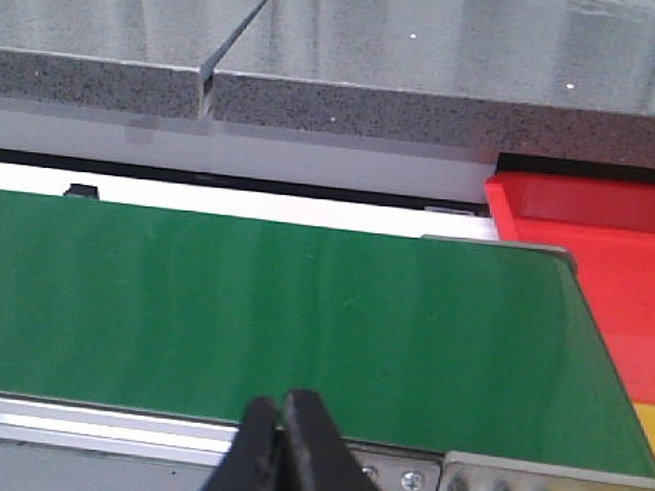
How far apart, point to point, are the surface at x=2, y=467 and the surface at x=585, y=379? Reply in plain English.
Straight line: 22.9 centimeters.

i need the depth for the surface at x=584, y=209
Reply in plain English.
I'd say 54.2 centimeters.

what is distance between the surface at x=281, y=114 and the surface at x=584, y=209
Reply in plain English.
roughly 23.7 centimeters

